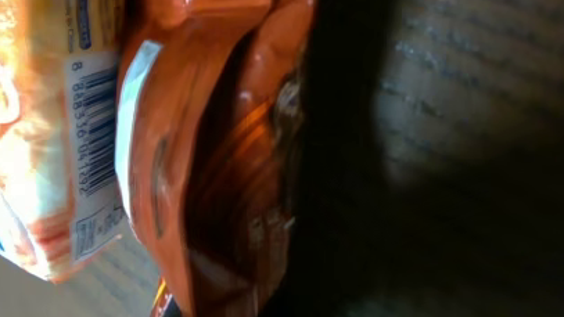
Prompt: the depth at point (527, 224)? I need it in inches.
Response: Estimated at 2.9 in.

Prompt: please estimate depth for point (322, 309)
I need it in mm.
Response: It's about 94 mm away.

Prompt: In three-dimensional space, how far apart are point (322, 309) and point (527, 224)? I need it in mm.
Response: Roughly 41 mm.

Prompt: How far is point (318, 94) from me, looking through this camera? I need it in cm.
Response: Depth: 7.9 cm.

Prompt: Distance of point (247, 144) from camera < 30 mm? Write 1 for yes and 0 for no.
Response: 0

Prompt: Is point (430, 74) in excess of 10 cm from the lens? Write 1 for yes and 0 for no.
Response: 0

